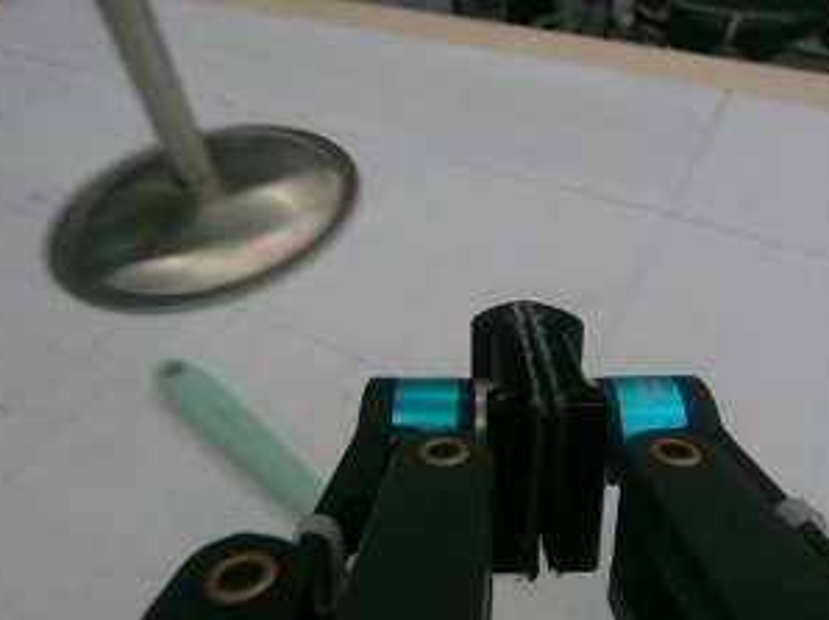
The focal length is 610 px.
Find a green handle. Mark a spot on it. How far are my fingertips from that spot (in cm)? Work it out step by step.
Where the fingertips would meet: pixel (505, 379), depth ≈ 11.2 cm
Green handle: pixel (201, 398), depth ≈ 21.2 cm
Ahead = object depth − fingertip depth = 21.2 − 11.2 = 10.0 cm
Right of the fingertips ≈ -9.9 cm
Down from the fingertips ≈ 1.4 cm
Straight-line distance = √(ahead² + right² + down²) = √(10.0² + (-9.9)² + 1.4²) = 14.1 cm
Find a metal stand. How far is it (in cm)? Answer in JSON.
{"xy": [207, 212], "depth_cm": 27.1}
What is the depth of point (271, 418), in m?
0.20
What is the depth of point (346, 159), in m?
0.31
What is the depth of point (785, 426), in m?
0.19
